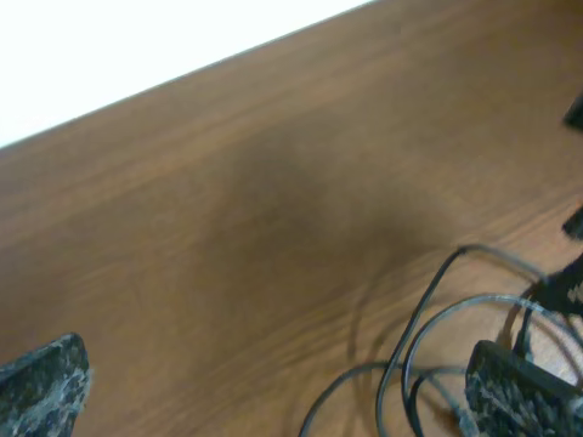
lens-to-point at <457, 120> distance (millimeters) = 505
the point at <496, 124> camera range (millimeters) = 500
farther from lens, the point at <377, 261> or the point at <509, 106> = point at <509, 106>
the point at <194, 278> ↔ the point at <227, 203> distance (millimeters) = 95
